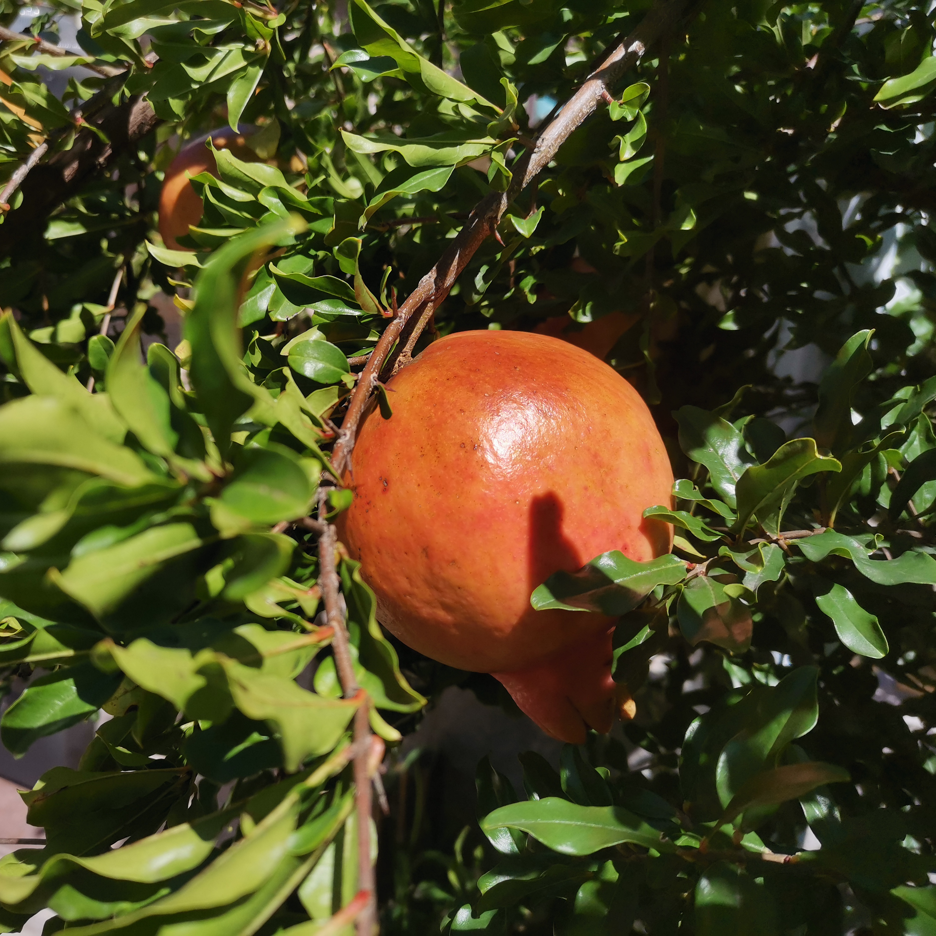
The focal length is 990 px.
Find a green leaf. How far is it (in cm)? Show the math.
Location: (222, 331)
Edges: (220, 451), (240, 236)
Span in pixels = √((240 − 220)² + (451 − 236)²) = 216 px
True span ≈ 3.6 cm
Depth = focal length × true span / span in pixels = 990 × 3.6 / 216 = 16.5 cm
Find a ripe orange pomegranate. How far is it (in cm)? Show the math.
Location: (507, 511)
Edges: (488, 331), (548, 732)
Span in pixels = √((548 − 488)² + (732 − 331)²) = 405 px
True span ≈ 10.1 cm
Depth = focal length × true span / span in pixels = 990 × 10.1 / 405 = 24.7 cm
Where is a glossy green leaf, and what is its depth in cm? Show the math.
Location: (574, 825)
Edges: (485, 816), (660, 835)
Span in pixels = √((660 − 485)² + (835 − 816)²) = 176 px
True span ≈ 4.4 cm
Depth = focal length × true span / span in pixels = 990 × 4.4 / 176 = 24.8 cm
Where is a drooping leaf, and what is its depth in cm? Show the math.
Location: (608, 584)
Edges: (532, 599), (687, 568)
Span in pixels = √((687 − 532)² + (599 − 568)²) = 158 px
True span ≈ 3.8 cm
Depth = focal length × true span / span in pixels = 990 × 3.8 / 158 = 23.8 cm
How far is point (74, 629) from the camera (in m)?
0.194
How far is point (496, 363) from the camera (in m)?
0.254
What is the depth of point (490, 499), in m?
0.236
